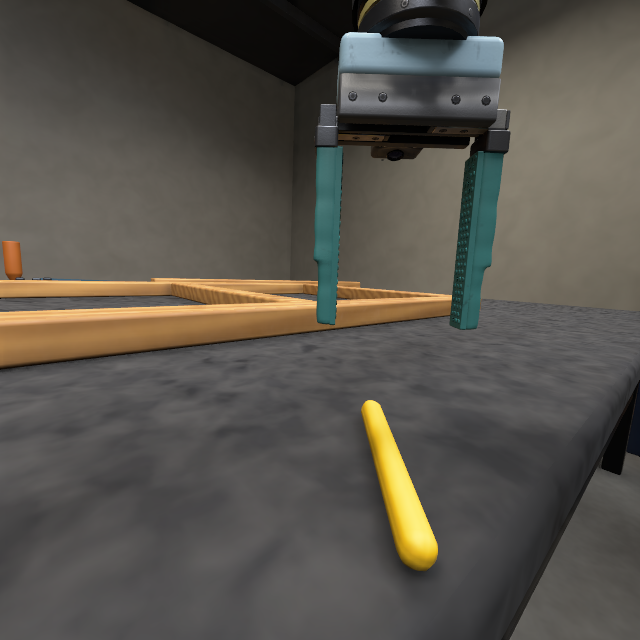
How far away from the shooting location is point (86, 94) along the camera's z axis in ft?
13.958

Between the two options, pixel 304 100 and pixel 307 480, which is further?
pixel 304 100

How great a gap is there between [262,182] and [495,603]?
6669mm

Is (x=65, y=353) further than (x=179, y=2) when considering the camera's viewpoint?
No

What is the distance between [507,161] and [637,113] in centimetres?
103.3

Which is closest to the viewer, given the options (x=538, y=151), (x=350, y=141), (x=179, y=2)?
(x=350, y=141)

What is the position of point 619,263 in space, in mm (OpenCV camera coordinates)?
(2755, -520, 2929)

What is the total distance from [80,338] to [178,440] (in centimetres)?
28.0

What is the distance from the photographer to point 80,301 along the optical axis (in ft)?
3.641

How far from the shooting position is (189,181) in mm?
5242

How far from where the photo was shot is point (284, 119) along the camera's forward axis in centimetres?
622.5

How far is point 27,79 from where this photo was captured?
387.9 centimetres

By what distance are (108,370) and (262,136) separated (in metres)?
6.637

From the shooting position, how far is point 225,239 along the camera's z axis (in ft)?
18.943

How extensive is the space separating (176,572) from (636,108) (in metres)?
4.338

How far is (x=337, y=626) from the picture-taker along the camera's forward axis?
0.118 m

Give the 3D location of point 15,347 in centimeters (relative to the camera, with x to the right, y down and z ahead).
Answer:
(-36.1, 3.3, 37.8)

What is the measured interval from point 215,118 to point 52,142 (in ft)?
7.832

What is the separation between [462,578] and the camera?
14.2 cm

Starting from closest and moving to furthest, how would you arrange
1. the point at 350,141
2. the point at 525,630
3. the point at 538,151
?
the point at 350,141 < the point at 525,630 < the point at 538,151

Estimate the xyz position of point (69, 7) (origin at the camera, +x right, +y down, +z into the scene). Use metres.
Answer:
(-3.174, -3.959, 4.035)

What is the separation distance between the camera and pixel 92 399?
1.014ft

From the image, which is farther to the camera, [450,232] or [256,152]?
[256,152]
